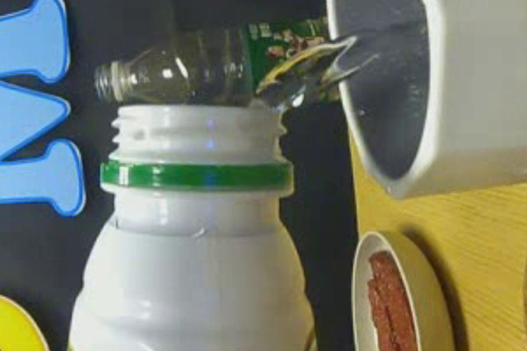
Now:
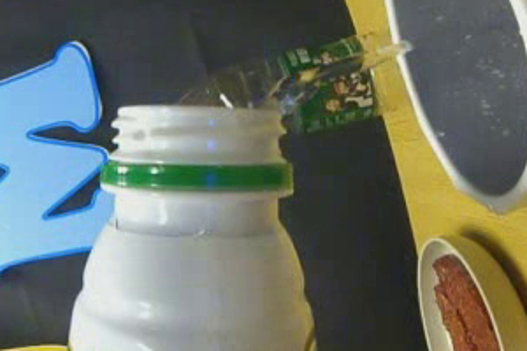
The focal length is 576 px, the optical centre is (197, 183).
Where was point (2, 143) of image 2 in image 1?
out of view
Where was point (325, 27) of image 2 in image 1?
[298, 6]
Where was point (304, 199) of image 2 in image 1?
hidden
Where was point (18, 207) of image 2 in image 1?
out of view
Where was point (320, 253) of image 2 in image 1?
hidden
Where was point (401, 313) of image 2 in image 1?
[334, 300]
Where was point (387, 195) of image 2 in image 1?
[337, 183]
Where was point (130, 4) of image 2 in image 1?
out of view
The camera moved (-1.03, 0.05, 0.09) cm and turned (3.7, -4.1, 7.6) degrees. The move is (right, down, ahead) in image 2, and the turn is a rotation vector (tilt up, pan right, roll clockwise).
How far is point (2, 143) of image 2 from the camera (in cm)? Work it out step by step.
Match in image 1: out of view, so can't triangulate
Estimated depth ≈ 87.5 cm
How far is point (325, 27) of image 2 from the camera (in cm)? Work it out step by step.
Match in image 1: (298, 6)
Lens distortion: too large to triangulate
Estimated depth ≈ 78.0 cm
